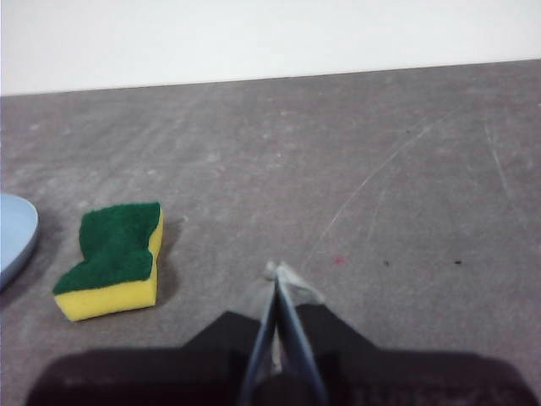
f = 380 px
Looking at this photo, what's the depth of the sponge at (x=114, y=256)? [cm]
Answer: Close to 29.2 centimeters.
Could you figure out which of the surface at (x=58, y=100) and the surface at (x=306, y=172) is farther away?
Answer: It's the surface at (x=58, y=100).
Depth difference? the surface at (x=472, y=77) vs. the surface at (x=131, y=229). [cm]
Answer: 33.1 centimeters farther.
Distance from the surface at (x=306, y=172) to the surface at (x=131, y=229)? [cm]
Answer: 20.3 centimeters or so.
